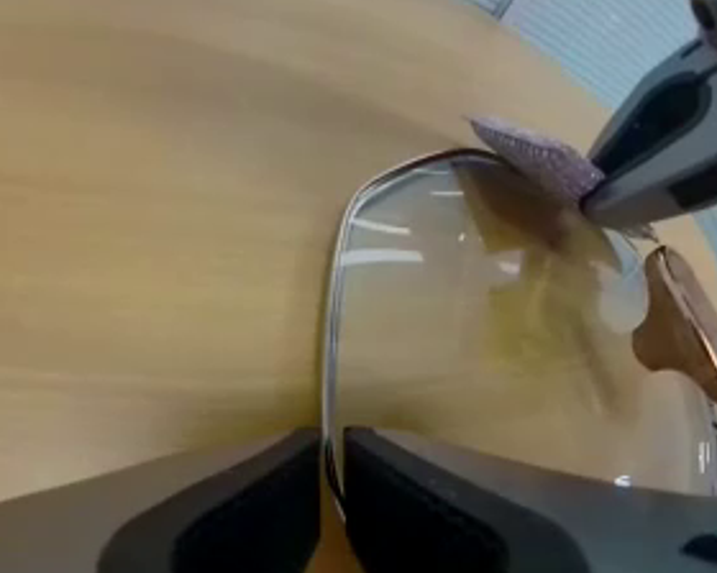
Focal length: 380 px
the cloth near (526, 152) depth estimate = 0.20 meters
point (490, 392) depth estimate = 0.16 meters
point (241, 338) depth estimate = 0.13 meters
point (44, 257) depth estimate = 0.11 meters
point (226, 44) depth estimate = 0.22 meters
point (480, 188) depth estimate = 0.24 meters
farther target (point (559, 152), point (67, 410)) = Point (559, 152)
